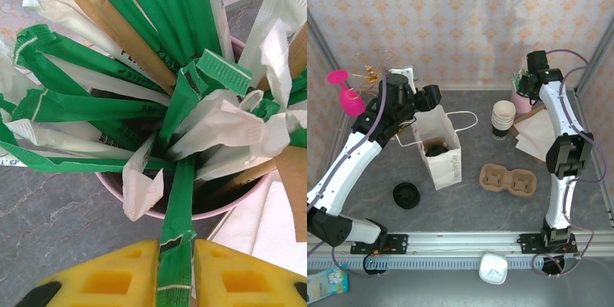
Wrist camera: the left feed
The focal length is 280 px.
How far does the camera sit from the green packet located at (x=177, y=229), in m? A rough figure will do.
Roughly 0.09 m.
How far does the camera sit from the surface at (x=295, y=181), in m? A rough figure will do.
Roughly 0.08 m.
How far does the camera sit from the surface at (x=89, y=251), in m? A rough figure will do.
Roughly 0.31 m.
How far does the camera sit from the surface at (x=218, y=100), in m? A rough figure will do.
Roughly 0.08 m.
How far does the camera sit from the surface at (x=113, y=298), in m? A rough figure will do.
Roughly 0.06 m.
How far does the camera sit from the surface at (x=42, y=66), in m? A rough figure will do.
Roughly 0.11 m.
